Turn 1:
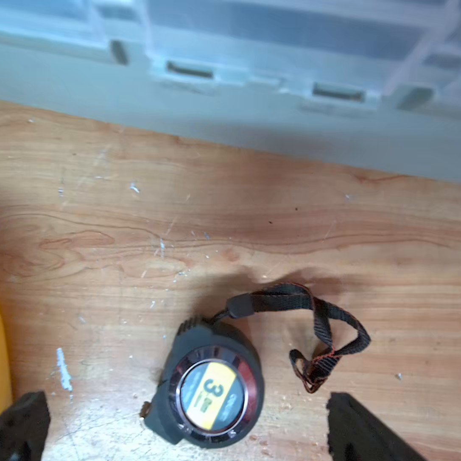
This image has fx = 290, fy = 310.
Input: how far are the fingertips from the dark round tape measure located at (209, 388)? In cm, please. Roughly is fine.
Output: roughly 6 centimetres
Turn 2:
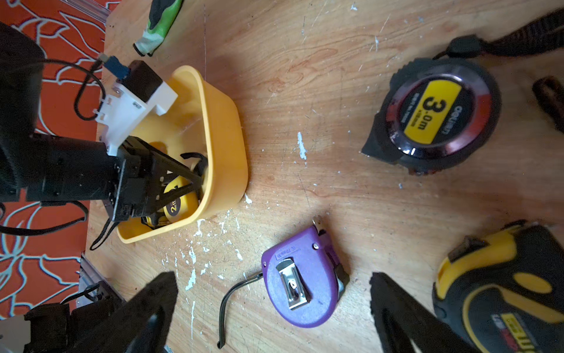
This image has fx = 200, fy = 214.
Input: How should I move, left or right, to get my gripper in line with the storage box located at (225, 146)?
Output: Looks like left.
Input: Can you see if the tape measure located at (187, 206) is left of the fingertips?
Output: Yes.
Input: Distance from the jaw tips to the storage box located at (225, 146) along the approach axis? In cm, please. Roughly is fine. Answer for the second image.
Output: Around 13 centimetres forward.
